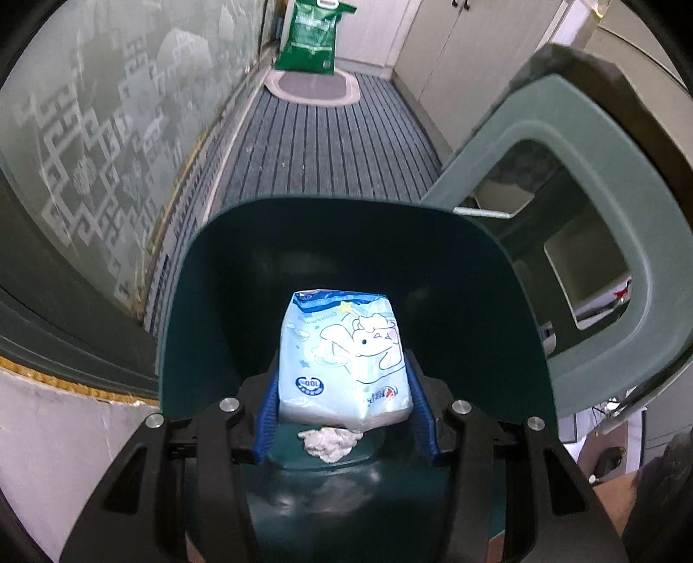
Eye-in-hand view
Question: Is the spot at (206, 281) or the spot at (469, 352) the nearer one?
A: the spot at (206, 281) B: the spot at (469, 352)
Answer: A

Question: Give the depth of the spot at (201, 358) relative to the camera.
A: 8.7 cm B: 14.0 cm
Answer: B

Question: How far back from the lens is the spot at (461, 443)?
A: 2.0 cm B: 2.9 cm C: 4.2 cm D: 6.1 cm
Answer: D

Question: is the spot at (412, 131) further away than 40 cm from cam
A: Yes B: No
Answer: A

